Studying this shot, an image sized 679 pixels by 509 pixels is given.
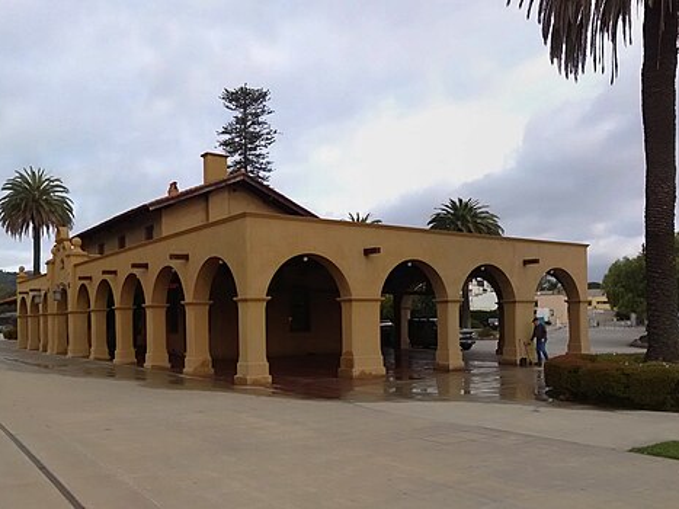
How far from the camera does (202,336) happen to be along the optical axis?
72.8ft

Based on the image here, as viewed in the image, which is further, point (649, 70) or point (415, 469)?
point (649, 70)

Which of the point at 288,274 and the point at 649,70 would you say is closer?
the point at 649,70

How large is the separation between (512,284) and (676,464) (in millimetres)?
16763

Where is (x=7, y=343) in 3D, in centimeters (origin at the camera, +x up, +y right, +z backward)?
(-637, -2361, -5250)

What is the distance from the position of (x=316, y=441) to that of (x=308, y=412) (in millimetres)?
3097

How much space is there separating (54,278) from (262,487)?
32.6m

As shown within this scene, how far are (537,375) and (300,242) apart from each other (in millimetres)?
7712

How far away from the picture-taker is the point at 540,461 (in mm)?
8827

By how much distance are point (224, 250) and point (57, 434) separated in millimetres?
9159

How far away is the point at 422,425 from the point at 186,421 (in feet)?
13.0

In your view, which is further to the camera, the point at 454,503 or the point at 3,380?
the point at 3,380

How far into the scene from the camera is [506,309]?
2581cm

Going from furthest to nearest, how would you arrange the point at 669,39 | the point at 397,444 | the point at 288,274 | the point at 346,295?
the point at 288,274
the point at 346,295
the point at 669,39
the point at 397,444

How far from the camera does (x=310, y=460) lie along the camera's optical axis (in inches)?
358

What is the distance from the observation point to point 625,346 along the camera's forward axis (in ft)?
131

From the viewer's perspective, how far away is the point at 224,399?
624 inches

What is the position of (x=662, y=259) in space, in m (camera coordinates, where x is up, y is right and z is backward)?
(-0.11, 6.83, -16.18)

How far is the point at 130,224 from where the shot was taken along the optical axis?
33276 millimetres

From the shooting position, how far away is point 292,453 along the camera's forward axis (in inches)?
377

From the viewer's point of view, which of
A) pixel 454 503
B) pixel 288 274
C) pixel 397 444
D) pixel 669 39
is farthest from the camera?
pixel 288 274

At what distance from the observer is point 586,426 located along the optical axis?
38.2 feet

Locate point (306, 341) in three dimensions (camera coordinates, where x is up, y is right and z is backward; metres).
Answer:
(-3.62, -1.41, -31.34)
